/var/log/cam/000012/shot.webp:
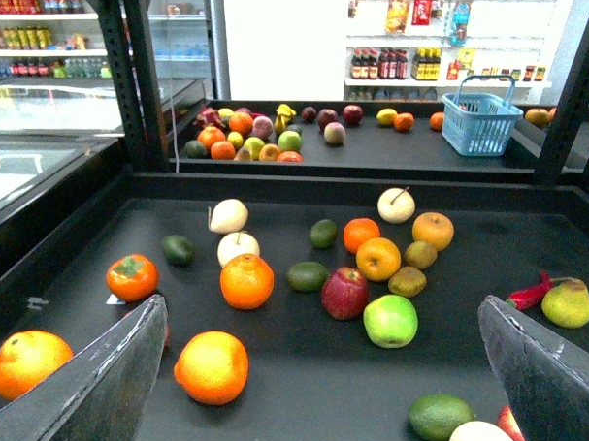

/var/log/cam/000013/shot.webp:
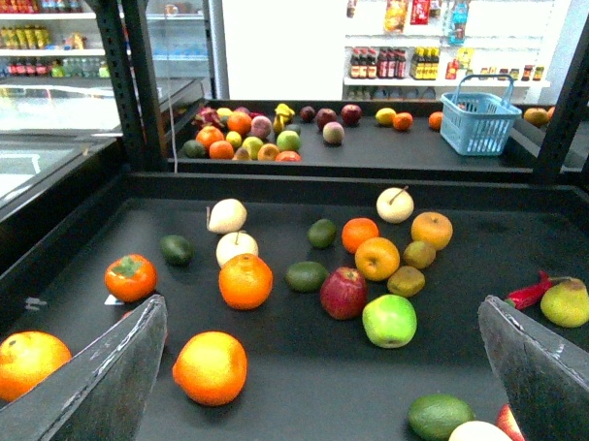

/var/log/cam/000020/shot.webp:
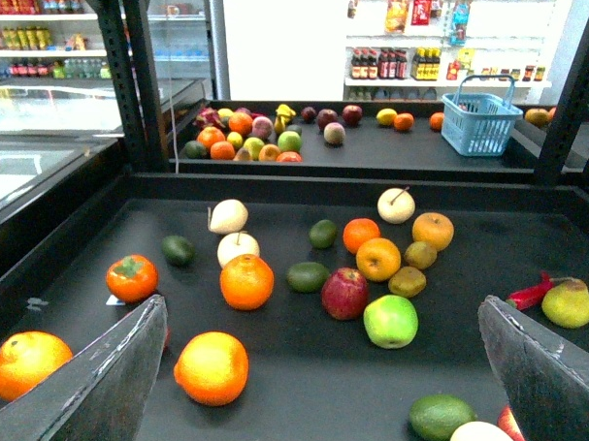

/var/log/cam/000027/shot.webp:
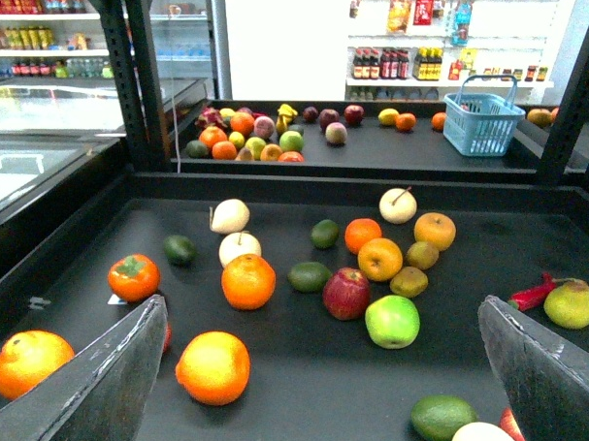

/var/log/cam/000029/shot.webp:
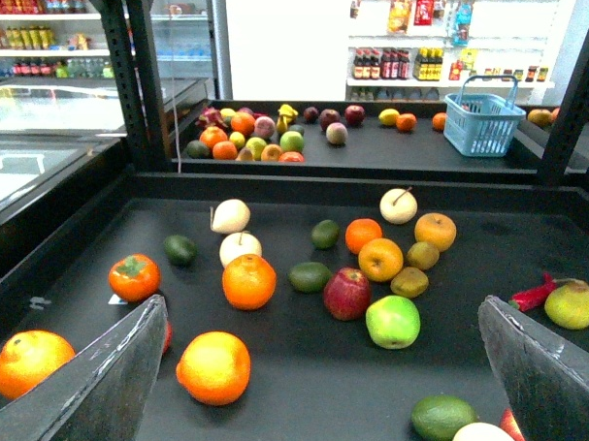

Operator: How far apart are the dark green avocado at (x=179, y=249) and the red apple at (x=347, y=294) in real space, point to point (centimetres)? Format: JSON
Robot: {"estimate_cm": 35.2}
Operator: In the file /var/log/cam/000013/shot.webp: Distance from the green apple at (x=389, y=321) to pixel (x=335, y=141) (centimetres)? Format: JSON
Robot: {"estimate_cm": 103.6}
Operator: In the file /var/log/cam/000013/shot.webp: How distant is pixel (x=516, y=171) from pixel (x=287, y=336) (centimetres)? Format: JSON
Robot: {"estimate_cm": 84.4}
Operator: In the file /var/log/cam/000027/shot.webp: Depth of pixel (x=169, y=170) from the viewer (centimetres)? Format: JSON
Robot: {"estimate_cm": 108.9}
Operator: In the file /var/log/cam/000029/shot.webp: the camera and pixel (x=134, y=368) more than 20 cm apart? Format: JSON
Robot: {"estimate": false}
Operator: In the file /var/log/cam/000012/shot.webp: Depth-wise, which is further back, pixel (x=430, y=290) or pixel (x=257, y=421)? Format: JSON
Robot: {"estimate": "pixel (x=430, y=290)"}
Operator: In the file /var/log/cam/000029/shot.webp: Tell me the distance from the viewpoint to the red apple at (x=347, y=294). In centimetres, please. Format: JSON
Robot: {"estimate_cm": 64.5}
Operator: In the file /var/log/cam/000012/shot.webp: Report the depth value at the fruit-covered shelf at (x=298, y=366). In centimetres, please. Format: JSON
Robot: {"estimate_cm": 59.0}
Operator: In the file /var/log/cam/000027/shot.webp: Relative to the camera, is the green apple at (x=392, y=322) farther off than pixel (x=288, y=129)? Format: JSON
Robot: {"estimate": false}
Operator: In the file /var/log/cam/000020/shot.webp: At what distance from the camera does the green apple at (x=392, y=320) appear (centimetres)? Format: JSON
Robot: {"estimate_cm": 58.9}
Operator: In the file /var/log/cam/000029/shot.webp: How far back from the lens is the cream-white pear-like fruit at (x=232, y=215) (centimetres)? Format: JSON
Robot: {"estimate_cm": 88.5}
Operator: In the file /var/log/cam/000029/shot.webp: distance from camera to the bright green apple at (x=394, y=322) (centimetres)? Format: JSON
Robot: {"estimate_cm": 58.7}
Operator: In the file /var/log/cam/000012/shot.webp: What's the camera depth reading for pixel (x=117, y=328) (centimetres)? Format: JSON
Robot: {"estimate_cm": 8.2}
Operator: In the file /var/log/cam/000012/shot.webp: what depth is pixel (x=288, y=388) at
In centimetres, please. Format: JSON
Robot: {"estimate_cm": 55.8}
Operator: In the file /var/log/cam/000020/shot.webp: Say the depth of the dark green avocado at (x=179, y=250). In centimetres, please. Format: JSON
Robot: {"estimate_cm": 77.5}
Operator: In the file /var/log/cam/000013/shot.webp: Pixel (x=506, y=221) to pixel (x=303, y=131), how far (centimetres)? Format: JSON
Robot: {"estimate_cm": 93.3}
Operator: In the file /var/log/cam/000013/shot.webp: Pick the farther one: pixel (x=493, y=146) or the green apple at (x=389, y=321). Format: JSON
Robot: {"estimate": "pixel (x=493, y=146)"}
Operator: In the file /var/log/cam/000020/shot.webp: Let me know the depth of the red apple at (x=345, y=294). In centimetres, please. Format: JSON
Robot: {"estimate_cm": 64.5}
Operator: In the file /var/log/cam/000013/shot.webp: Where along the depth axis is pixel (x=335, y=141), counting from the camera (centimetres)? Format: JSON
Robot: {"estimate_cm": 151.6}
